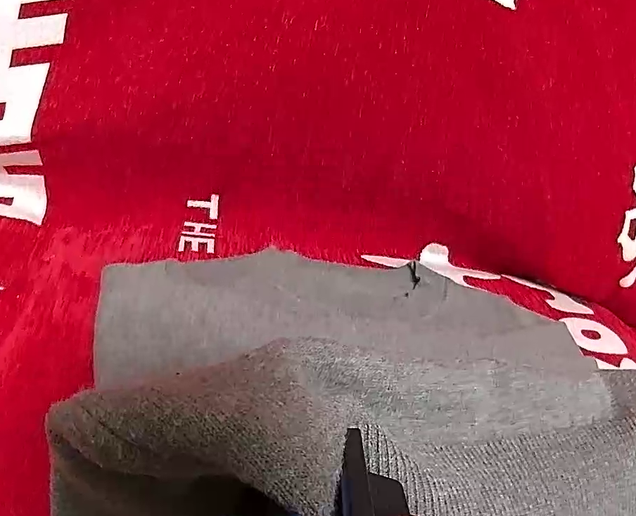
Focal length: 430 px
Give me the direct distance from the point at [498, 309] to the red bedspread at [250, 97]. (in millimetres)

approximately 307 millimetres

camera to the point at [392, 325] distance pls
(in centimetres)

approximately 34.5 centimetres

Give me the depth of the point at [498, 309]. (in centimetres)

approximately 40.2 centimetres

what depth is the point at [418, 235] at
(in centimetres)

approximately 45.7 centimetres

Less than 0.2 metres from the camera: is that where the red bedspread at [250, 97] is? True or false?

false

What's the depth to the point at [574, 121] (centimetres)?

approximately 40.7 centimetres

